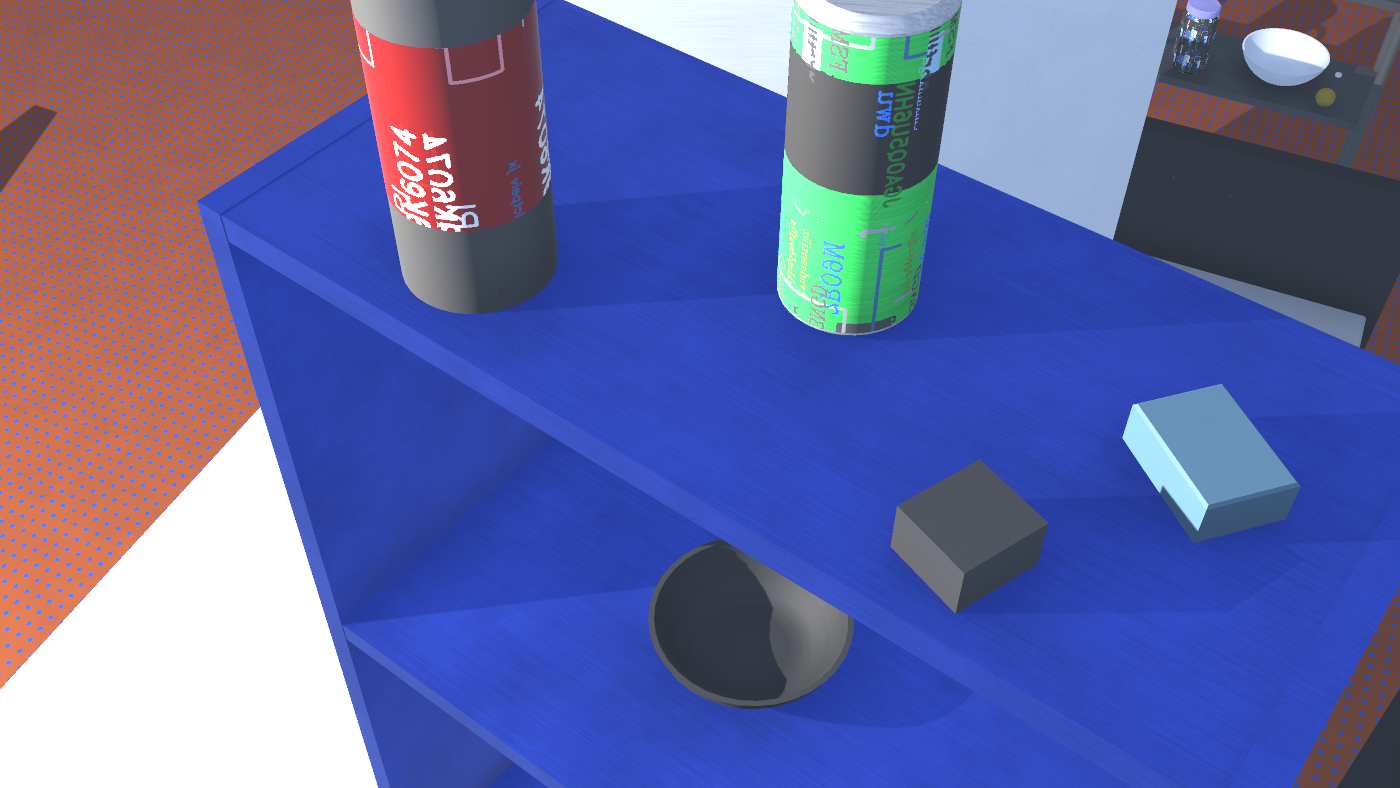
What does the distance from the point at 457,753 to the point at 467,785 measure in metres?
0.046

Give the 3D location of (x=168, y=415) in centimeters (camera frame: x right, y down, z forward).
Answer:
(-86.1, 3.5, 239.1)

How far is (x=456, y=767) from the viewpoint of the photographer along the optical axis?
98.2 centimetres

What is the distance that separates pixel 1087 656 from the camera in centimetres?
44.6

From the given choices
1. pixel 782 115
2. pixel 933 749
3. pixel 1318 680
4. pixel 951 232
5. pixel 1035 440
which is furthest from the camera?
pixel 933 749

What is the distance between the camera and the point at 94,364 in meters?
2.471

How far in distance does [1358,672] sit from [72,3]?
9.410ft

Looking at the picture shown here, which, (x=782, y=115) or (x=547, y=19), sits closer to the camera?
(x=782, y=115)

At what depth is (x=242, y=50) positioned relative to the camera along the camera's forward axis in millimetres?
3117

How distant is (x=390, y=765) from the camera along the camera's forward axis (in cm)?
90.7

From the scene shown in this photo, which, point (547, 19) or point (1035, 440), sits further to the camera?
point (547, 19)

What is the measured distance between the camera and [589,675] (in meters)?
0.771

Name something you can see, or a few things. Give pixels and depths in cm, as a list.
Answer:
- block (1209, 463): 47.5 cm

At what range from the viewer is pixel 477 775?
1.014 m

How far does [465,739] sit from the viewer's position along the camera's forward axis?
97.4cm

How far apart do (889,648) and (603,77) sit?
33.6cm

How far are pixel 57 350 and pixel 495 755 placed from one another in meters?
1.777

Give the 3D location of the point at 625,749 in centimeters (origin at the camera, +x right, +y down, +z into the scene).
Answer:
(-3.7, 17.9, 74.1)
